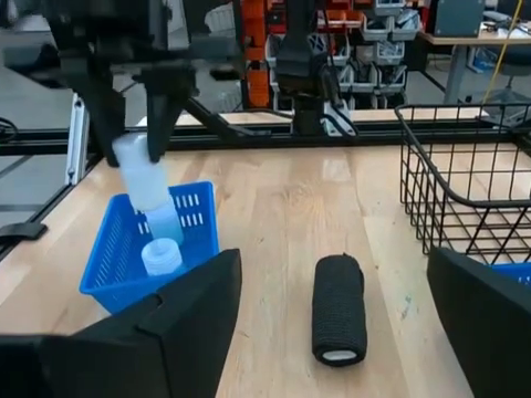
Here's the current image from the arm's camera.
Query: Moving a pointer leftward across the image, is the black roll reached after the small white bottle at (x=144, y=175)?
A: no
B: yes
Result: A
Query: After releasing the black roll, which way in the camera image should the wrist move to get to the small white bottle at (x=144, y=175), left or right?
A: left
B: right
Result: A
